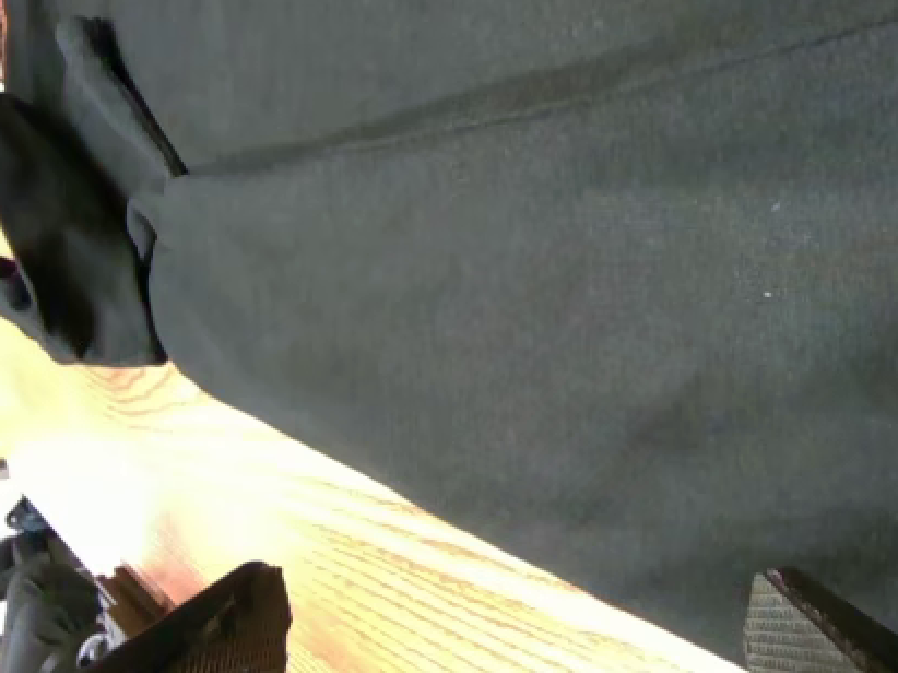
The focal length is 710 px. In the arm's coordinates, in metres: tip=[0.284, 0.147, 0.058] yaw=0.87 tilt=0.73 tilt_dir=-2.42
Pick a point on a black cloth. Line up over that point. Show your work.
Black cloth: at (693, 248)
Going straight down, the gripper lands at: (744, 430)
Error right in the image ≈ -0.014 m
Error up in the image ≈ 0.035 m
Image right, in the arm's axes = (cos(yaw), sin(yaw)) = (cos(0.87), sin(0.87)) = (0.645, 0.764)
Image up, in the arm's axes = (-sin(yaw), cos(yaw)) = (-0.764, 0.645)
Move = error right × image right + error up × image up = -0.014 × (0.645, 0.764) + 0.035 × (-0.764, 0.645) = (-0.036, 0.012) m
Goal = tip + move = (0.284, 0.147) + (-0.036, 0.012) = (0.248, 0.159) m
Length of the move = √((-0.036)² + 0.012²) = 0.038 m
Lined up before moving (within 0.02 m)? 0.038 ≥ 0.02, so no
